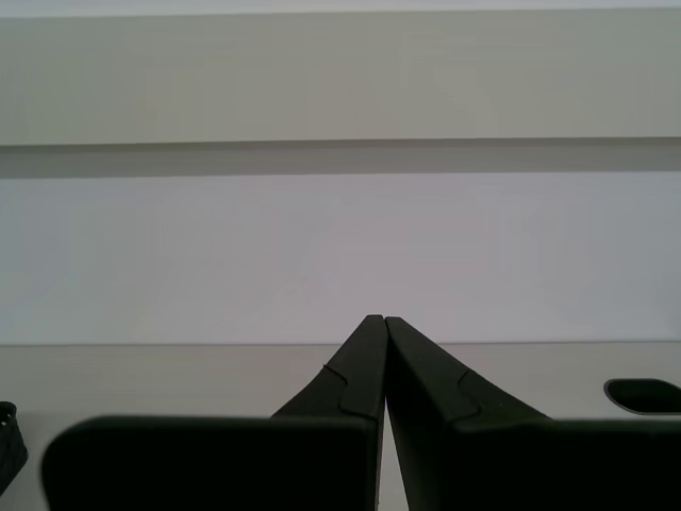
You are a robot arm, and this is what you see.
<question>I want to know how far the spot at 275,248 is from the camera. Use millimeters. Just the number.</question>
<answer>519</answer>
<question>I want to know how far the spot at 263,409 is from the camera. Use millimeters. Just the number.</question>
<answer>452</answer>
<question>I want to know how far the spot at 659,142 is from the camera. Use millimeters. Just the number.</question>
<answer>462</answer>
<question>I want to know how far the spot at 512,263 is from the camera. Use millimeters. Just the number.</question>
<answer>520</answer>
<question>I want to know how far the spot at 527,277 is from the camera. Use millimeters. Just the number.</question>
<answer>526</answer>
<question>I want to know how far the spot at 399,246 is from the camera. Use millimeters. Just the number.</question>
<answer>516</answer>
